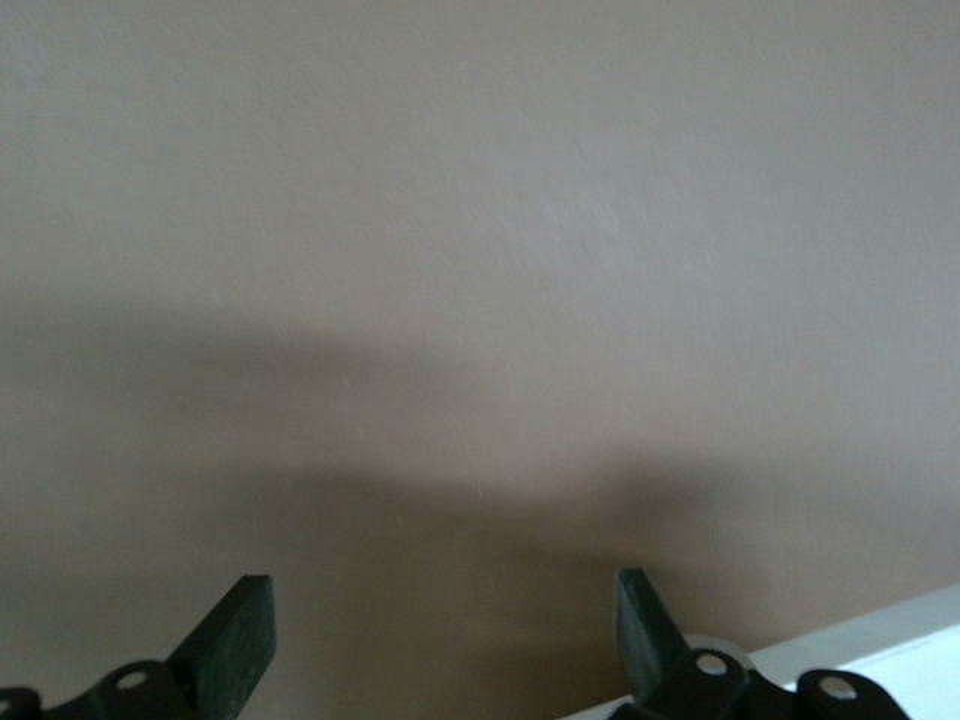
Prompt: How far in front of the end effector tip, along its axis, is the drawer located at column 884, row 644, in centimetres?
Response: 11.2 cm.

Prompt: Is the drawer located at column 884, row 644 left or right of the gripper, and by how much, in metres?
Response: Right by 0.206 m.

